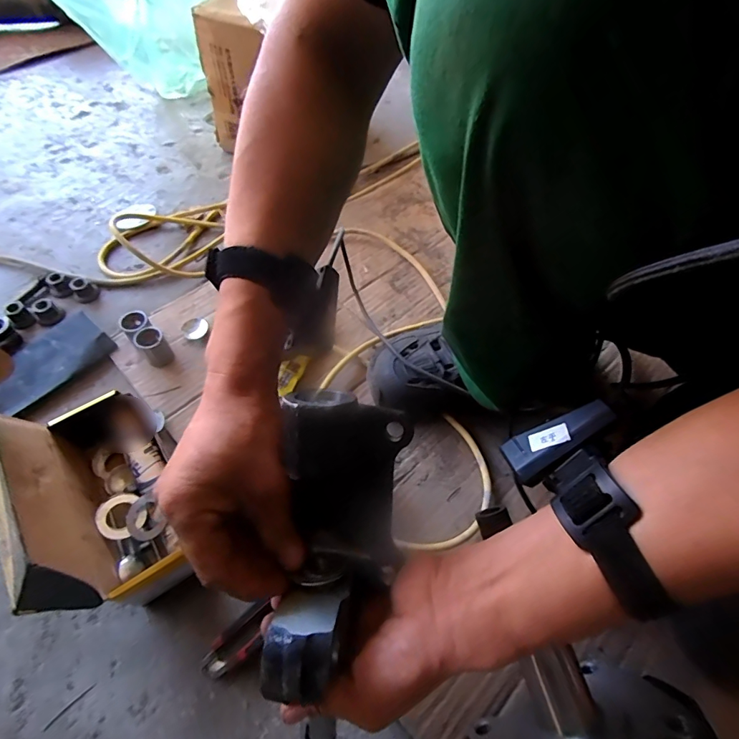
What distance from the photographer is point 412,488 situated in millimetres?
445

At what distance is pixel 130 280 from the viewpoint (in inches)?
22.63

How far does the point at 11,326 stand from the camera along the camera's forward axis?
515mm

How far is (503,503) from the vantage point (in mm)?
442

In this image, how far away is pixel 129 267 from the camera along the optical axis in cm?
59.3

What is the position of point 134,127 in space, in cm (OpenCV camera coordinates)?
(-41.5, -42.8, 77.7)

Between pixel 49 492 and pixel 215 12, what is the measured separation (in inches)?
23.87

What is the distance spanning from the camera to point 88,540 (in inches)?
13.97

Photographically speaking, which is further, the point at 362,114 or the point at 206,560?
the point at 362,114

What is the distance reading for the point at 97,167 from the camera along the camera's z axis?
0.71 metres

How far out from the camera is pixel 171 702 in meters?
0.35

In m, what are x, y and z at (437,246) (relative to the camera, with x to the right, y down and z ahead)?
(0.099, -0.180, 0.645)

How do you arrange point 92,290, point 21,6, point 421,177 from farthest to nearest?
point 21,6 > point 421,177 > point 92,290

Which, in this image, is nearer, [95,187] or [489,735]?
[489,735]

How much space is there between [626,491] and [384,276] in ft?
1.46

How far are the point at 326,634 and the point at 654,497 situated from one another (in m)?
0.18

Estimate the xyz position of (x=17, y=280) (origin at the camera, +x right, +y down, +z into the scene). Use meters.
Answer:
(-0.456, -0.115, 0.570)

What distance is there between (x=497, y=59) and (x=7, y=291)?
65.3 cm

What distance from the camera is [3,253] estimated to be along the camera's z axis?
1.942 feet

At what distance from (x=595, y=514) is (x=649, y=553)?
27 mm

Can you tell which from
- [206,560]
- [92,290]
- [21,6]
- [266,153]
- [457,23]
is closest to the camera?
[457,23]

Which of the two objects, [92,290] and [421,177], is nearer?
[92,290]

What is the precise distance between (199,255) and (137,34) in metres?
0.43
